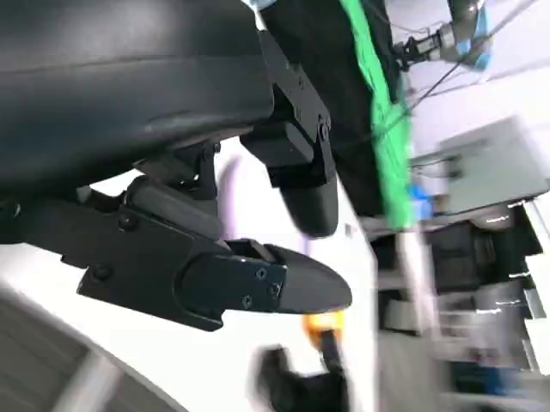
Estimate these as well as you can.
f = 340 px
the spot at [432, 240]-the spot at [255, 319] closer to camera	The spot at [255, 319]
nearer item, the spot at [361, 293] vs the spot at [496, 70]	The spot at [361, 293]
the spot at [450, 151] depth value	147 centimeters
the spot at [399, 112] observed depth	120 centimeters
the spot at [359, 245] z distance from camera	87 centimeters
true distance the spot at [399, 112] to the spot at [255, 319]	105 centimeters
